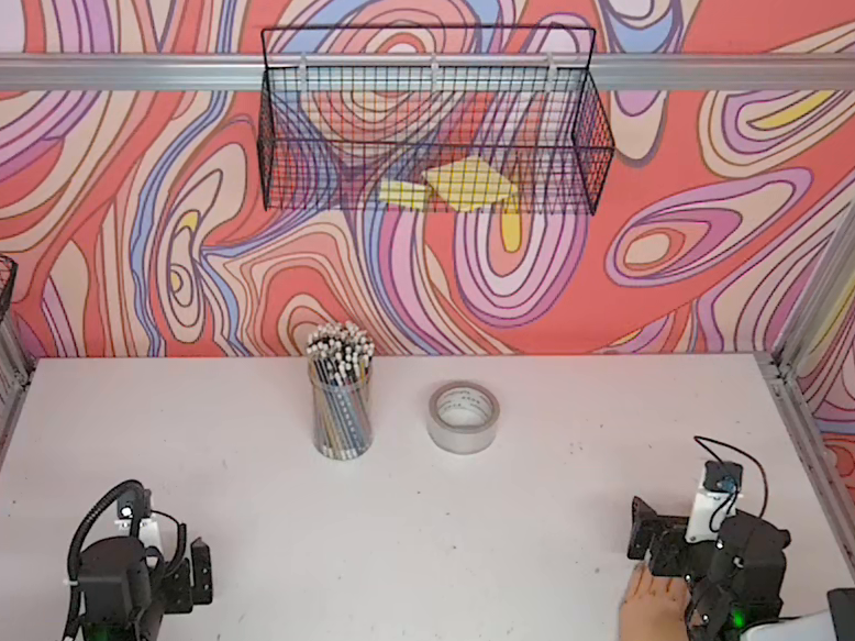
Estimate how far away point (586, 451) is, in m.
1.13
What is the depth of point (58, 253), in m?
1.12
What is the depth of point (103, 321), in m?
1.21
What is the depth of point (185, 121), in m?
0.98
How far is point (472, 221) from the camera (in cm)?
110.4
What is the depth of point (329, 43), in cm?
92.0
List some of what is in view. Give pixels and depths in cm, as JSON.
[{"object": "clear tape roll", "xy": [461, 416], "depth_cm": 115.1}, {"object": "yellow sticky notes", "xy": [463, 184], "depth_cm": 93.2}]
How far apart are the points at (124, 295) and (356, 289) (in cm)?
34.0
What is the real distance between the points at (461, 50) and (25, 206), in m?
0.59
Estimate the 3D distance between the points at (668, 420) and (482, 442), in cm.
27.7
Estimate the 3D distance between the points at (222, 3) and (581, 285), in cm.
60.9
